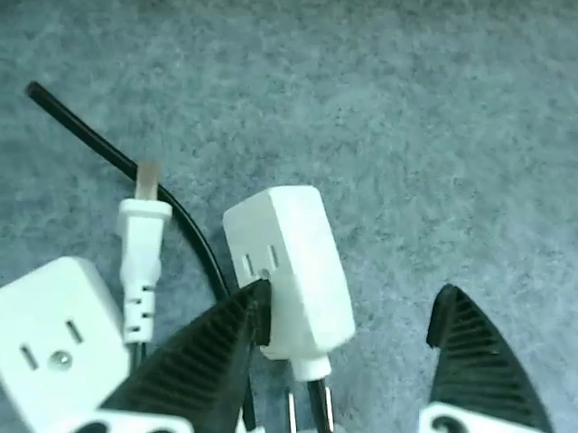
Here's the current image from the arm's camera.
### Where along the depth axis is the spot at pixel (184, 246), counting from the camera? A rough figure will do.
About 5 in.

### Which is closer to where the photo was taken from, the spot at pixel (94, 400) or the spot at pixel (480, 115)?
That would be the spot at pixel (94, 400).

### Checking: how far is the spot at pixel (403, 142) from my camera right now? A rough figure will do.
The depth is 6 in.

### Can you estimate how far the spot at pixel (184, 246) is from the spot at pixel (94, 400)? A rough figure will do.
2 in

### Quick one: depth of the spot at pixel (427, 98)? A rough figure will do.
Its depth is about 7 in.

### Give me the depth of the spot at pixel (549, 354). A rough figure will do.
Roughly 6 in.

### distance camera the spot at pixel (215, 54)
A rough figure will do.
That's 6 in.

